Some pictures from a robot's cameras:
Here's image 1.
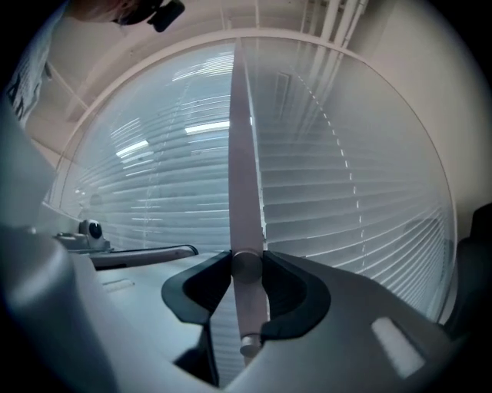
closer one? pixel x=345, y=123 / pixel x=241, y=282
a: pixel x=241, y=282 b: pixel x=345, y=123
a
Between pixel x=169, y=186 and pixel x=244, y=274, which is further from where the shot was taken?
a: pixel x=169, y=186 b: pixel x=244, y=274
a
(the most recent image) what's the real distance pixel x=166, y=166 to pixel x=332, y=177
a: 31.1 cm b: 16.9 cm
a
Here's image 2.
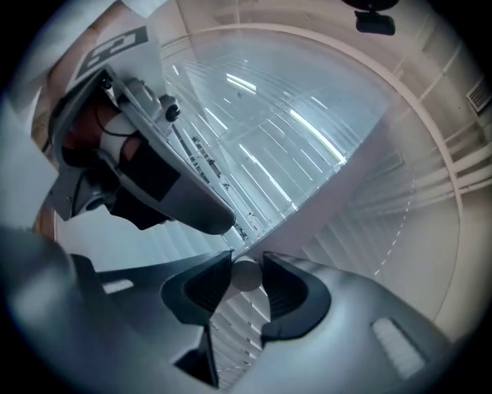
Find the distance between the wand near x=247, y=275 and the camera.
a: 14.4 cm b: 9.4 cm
b
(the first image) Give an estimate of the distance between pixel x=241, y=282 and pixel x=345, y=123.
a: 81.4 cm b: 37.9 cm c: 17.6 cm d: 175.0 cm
b
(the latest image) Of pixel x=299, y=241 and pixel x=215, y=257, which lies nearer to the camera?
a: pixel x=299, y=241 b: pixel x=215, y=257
b
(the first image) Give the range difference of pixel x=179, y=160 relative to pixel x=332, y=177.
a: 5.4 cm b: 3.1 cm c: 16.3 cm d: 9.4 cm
b
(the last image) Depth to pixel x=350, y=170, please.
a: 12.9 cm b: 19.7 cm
a
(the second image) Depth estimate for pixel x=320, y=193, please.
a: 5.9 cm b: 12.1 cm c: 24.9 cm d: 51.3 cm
b
